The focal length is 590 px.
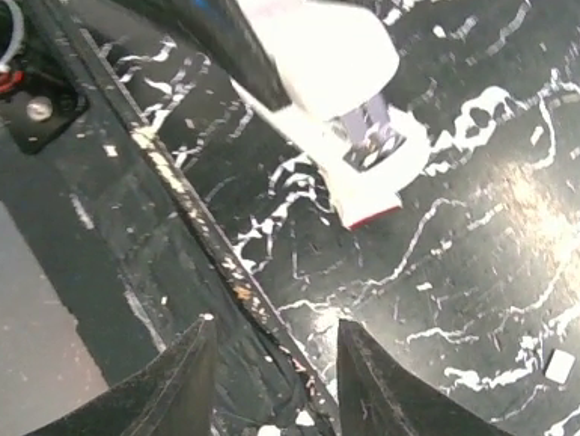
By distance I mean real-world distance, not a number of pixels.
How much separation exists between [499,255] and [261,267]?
15.5 cm

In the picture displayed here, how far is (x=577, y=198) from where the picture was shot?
0.35 m

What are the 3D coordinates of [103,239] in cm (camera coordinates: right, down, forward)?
(-14.1, 1.6, 44.4)

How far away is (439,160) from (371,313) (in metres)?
0.11

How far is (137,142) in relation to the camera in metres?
0.45

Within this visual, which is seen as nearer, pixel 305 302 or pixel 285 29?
pixel 285 29

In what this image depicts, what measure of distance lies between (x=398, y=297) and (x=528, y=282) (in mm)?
78

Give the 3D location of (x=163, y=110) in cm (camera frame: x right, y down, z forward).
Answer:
(-9.3, -7.8, 43.9)

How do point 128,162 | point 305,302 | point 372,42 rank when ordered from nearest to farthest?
point 372,42 → point 305,302 → point 128,162

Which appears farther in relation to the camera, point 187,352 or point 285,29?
point 285,29

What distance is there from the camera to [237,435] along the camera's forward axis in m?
0.40

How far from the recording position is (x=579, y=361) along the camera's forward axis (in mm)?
344

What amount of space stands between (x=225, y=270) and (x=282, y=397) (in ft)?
0.32

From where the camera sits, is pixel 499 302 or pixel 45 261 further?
pixel 45 261

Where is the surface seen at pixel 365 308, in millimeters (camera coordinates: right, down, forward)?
(49, 59, 383)

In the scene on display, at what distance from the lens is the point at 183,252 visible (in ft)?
1.40

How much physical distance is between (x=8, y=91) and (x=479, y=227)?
0.38 meters

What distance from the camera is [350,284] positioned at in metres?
0.39

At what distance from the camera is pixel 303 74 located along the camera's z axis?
0.16 metres

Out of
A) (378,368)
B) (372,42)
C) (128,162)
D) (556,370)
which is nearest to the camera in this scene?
(378,368)

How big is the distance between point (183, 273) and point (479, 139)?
0.22 m

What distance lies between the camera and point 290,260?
0.40m

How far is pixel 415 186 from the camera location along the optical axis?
1.254ft
